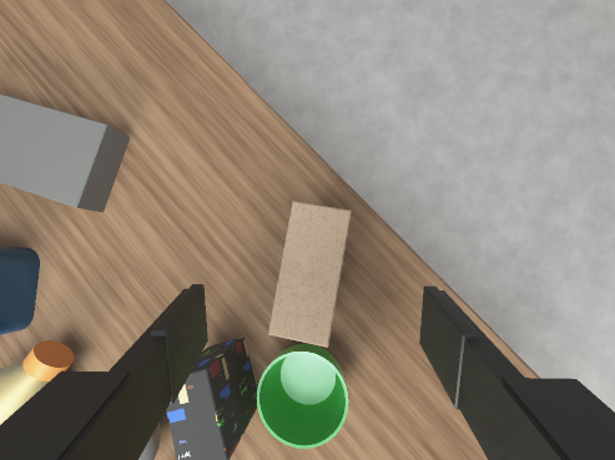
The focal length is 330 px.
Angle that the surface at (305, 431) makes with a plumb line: 5 degrees
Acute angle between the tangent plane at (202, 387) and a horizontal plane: 2 degrees
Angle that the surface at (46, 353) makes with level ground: 90 degrees
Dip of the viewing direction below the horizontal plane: 83 degrees
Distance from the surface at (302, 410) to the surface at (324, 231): 16 cm
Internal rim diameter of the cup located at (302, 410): 6 cm
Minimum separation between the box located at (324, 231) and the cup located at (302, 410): 2 cm
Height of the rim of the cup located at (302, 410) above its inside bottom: 4 cm
